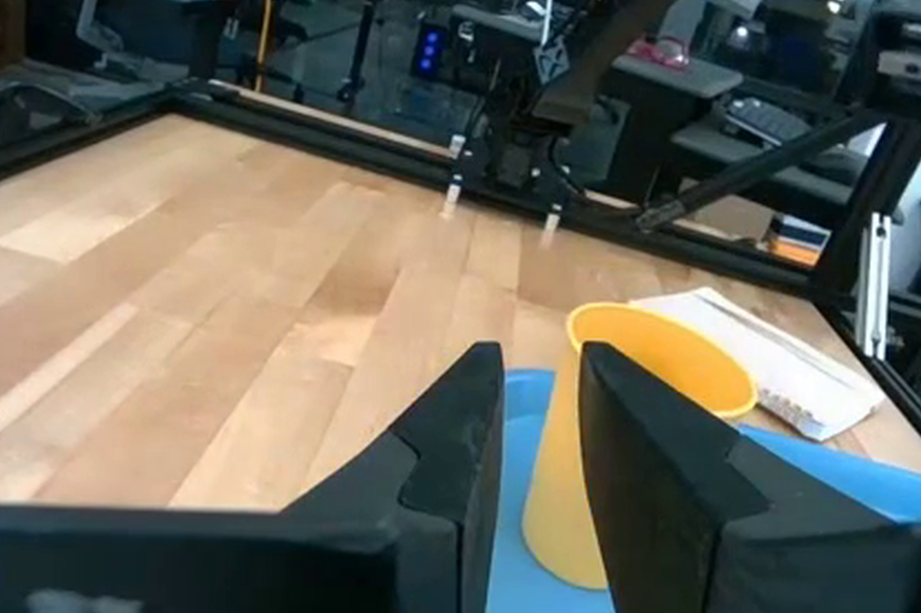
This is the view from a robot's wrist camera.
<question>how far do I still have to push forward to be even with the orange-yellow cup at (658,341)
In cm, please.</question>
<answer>21.2 cm or so.</answer>
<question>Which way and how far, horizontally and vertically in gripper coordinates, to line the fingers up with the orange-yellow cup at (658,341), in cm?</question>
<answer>Move 7.9 cm to the right and 10.4 cm down.</answer>
